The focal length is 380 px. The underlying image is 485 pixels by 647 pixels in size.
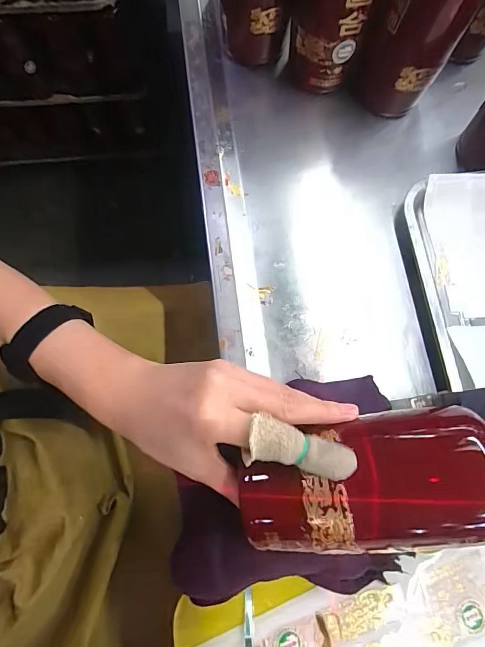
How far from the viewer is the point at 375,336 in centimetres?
37.1

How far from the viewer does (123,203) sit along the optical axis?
3.983ft

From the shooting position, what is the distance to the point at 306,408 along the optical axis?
253 mm

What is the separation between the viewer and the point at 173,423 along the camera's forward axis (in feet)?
0.769

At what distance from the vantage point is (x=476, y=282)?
1.270 ft

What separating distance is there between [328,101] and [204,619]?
21.10 inches

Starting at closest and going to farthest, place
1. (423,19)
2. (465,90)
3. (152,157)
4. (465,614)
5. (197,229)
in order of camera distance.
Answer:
(465,614), (423,19), (465,90), (152,157), (197,229)

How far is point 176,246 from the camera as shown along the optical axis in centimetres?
129.0

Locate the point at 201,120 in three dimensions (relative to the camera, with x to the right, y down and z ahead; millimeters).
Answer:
(-45, -229, 428)

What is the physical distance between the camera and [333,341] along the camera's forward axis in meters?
0.368

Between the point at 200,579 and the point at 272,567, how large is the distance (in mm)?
53

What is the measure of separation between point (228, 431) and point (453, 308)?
0.927ft

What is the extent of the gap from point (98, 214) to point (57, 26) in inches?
20.21

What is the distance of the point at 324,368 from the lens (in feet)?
1.181

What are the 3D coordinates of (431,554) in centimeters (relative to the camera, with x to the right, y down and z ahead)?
(15.9, 19.2, 31.4)

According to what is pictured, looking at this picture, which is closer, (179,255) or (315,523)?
(315,523)

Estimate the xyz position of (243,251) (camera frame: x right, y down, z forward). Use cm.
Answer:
(0.3, -7.5, 39.0)

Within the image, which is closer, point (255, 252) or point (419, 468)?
point (419, 468)

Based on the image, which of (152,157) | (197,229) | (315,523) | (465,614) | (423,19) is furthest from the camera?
(197,229)

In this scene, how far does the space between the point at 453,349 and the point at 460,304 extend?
56mm

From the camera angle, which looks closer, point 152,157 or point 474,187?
point 474,187

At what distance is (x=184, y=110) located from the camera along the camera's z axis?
98.1 centimetres

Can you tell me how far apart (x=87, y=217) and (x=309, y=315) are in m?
1.082
